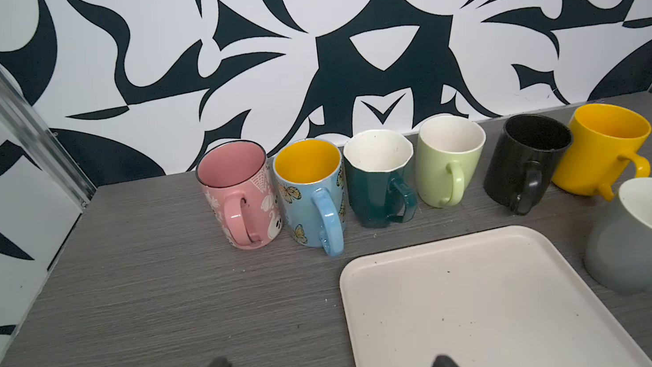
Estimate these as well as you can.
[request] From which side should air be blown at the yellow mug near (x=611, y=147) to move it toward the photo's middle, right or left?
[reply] right
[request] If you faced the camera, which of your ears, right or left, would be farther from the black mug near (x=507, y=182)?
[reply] right
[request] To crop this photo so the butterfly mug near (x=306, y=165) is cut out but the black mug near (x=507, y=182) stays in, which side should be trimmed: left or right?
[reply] left
